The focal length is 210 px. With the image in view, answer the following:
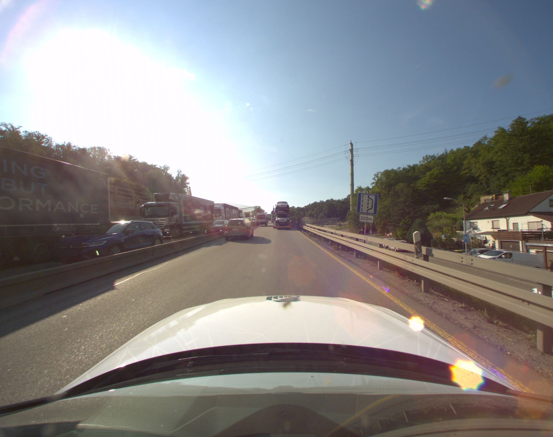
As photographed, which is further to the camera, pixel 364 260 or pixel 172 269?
pixel 364 260

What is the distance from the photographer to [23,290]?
3943 mm

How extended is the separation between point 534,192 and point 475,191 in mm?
33904

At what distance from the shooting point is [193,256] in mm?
8607

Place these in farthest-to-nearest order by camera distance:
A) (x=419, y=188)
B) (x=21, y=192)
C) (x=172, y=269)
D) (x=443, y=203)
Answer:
(x=419, y=188) > (x=443, y=203) > (x=21, y=192) > (x=172, y=269)

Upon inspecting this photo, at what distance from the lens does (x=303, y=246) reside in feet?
36.7

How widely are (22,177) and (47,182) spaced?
2.64ft

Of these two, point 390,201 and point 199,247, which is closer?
point 199,247

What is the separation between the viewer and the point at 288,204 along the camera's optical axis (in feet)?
88.0

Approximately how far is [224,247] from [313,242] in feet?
18.4

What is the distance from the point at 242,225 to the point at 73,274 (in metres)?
9.57

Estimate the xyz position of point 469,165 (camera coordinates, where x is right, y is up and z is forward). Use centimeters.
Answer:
(6123, 1669, 6702)

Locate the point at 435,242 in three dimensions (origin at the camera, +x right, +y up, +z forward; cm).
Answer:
(2323, -374, 3087)

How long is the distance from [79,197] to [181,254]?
523cm

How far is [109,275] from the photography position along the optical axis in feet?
18.8

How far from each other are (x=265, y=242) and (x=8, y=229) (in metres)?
10.4

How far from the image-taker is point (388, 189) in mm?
77534

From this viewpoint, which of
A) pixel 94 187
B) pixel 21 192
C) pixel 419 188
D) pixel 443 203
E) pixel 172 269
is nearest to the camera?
pixel 172 269

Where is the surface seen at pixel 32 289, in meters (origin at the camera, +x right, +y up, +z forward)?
(-4.89, -1.40, 4.09)

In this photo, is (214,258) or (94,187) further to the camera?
(94,187)

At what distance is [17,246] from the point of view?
7051 millimetres

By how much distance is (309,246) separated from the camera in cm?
1138

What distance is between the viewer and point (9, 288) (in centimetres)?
377
